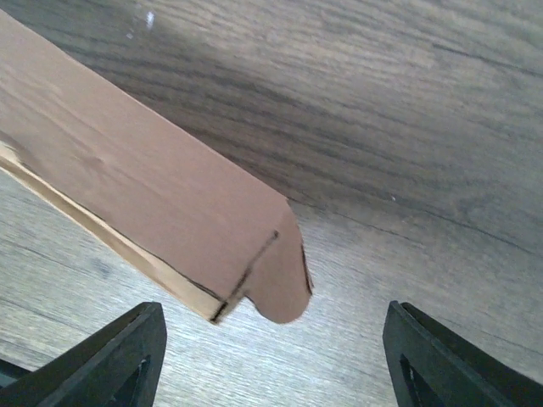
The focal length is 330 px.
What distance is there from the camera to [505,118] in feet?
0.682

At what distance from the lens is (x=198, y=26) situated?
22.3 cm

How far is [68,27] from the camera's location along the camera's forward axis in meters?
0.230

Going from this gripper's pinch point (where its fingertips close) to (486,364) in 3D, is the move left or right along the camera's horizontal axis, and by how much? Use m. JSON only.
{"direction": "right", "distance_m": 0.037}

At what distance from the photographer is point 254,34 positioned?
22.0 centimetres

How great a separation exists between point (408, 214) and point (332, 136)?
0.070m

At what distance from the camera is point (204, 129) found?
22.3 cm

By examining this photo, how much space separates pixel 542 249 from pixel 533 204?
0.095 feet

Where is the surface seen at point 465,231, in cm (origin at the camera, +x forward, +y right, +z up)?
(21.0, 12.5, -1.8)

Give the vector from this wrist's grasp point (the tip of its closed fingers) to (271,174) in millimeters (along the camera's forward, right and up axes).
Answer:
(124, -1, 54)

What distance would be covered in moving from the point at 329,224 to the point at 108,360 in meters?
0.169

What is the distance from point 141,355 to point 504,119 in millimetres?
239

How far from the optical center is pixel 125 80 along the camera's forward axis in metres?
0.227

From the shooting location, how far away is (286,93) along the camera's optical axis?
21.9 centimetres

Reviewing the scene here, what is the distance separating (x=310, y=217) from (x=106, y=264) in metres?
0.145

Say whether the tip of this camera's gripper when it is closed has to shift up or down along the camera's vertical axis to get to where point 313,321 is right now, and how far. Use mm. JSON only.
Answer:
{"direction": "down", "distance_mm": 44}

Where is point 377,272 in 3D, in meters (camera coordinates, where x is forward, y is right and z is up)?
(0.215, 0.070, -0.045)

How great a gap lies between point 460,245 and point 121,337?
20.8 centimetres

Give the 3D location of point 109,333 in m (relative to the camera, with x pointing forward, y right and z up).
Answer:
(0.071, -0.035, -0.028)

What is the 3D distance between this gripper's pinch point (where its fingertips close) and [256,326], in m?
0.135

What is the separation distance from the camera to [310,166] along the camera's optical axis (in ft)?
0.714

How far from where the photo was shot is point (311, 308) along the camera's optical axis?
218mm
